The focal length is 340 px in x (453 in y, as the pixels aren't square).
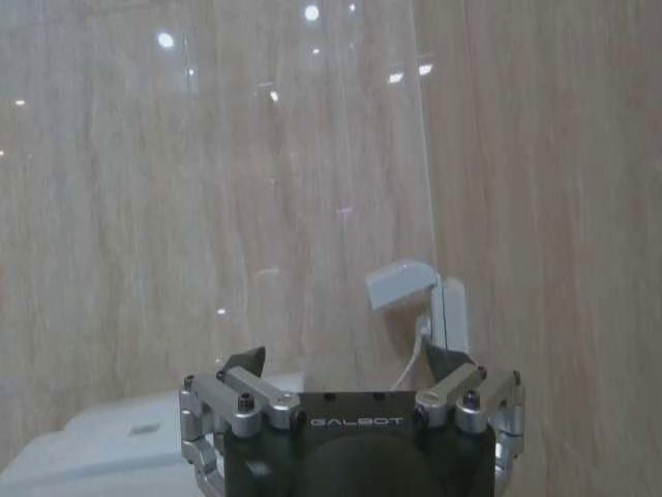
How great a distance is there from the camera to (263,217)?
28.37 inches

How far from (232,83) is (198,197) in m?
0.20

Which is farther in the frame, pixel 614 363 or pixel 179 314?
pixel 179 314

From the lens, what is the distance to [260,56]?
734 mm

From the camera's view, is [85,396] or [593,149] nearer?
[593,149]

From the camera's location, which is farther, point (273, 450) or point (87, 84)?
point (87, 84)

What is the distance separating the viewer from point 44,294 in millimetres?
738

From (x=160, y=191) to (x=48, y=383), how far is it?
40.5 cm

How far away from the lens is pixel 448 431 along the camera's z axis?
0.418 ft

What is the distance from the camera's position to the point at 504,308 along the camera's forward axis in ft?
1.37

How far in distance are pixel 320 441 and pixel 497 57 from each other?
1.282ft

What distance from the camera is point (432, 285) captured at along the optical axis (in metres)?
0.56

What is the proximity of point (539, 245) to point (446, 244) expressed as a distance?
12.22 inches

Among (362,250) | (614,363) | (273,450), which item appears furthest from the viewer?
(362,250)

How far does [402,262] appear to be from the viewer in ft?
2.10

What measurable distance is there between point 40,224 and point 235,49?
20.63 inches

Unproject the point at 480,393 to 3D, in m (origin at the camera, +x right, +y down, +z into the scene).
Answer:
(0.063, 0.045, 0.141)

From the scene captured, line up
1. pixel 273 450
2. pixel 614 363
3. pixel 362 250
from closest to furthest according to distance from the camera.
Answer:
1. pixel 273 450
2. pixel 614 363
3. pixel 362 250

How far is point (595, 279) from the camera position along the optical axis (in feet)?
0.84

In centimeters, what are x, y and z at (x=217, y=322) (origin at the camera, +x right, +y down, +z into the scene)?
(-24.8, 11.1, 72.2)

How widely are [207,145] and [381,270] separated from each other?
426mm

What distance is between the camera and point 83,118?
0.75 m

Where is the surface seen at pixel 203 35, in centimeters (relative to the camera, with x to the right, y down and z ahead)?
(-28.9, -36.5, 74.6)
